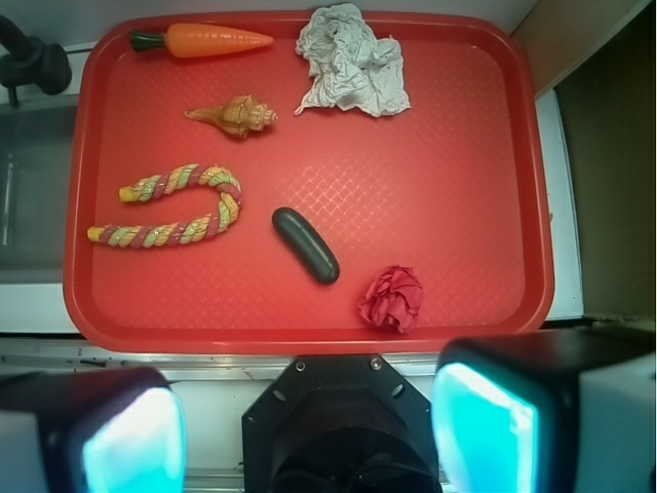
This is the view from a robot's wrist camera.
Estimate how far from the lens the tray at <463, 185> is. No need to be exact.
The camera is 28 centimetres from the tray at <463, 185>.
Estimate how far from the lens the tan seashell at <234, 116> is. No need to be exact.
The camera is 27 centimetres from the tan seashell at <234, 116>.
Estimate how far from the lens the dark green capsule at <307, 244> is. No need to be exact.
The camera is 26 centimetres from the dark green capsule at <307, 244>.
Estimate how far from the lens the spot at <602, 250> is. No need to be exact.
The camera is 26 centimetres from the spot at <602, 250>.
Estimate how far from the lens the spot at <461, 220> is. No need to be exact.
The camera is 28 centimetres from the spot at <461, 220>.
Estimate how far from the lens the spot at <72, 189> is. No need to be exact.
The camera is 26 centimetres from the spot at <72, 189>.
